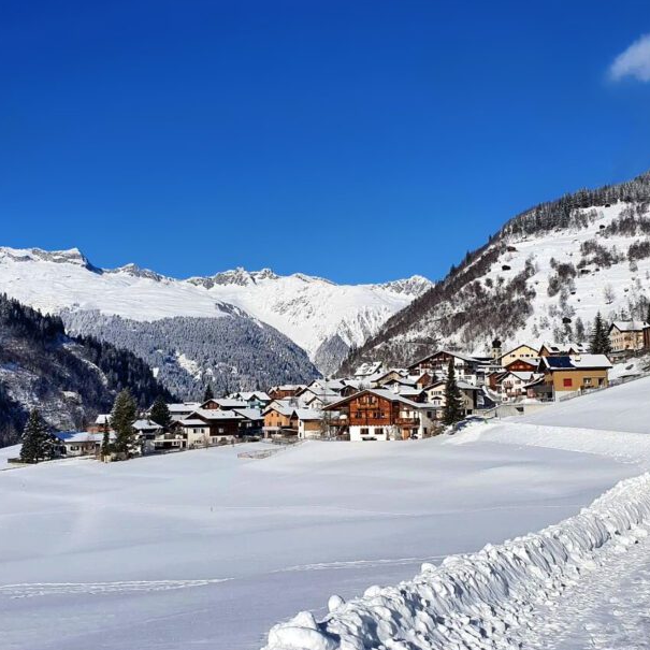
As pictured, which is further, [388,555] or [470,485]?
[470,485]

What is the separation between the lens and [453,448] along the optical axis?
68.5 m

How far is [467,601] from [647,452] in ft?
141

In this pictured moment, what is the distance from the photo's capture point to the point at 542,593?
13.1 metres

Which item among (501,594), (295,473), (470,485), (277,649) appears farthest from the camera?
(295,473)

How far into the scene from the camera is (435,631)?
33.0 ft

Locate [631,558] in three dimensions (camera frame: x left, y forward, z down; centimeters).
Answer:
(-721, 1642, 552)

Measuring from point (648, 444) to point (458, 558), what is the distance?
4275cm

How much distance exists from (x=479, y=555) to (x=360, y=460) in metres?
55.6

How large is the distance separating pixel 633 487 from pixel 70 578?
2049 cm

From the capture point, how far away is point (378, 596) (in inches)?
412

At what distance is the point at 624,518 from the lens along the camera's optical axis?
66.7ft

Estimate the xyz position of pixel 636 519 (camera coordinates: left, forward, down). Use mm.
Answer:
(-9385, 21030, 5895)

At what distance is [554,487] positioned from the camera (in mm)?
40845

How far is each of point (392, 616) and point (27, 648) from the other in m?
7.36

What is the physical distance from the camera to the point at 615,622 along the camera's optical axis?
1124cm

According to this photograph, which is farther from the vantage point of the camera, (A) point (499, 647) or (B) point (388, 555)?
(B) point (388, 555)

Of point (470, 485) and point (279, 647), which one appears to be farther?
point (470, 485)

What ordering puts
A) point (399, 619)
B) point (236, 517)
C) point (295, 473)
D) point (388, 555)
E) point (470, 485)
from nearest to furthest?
1. point (399, 619)
2. point (388, 555)
3. point (236, 517)
4. point (470, 485)
5. point (295, 473)

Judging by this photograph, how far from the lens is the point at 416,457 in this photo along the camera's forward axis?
214ft

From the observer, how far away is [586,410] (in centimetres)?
7506

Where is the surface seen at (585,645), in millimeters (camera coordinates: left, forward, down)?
(-3831, 10221, 4737)

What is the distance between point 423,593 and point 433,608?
1.08 ft
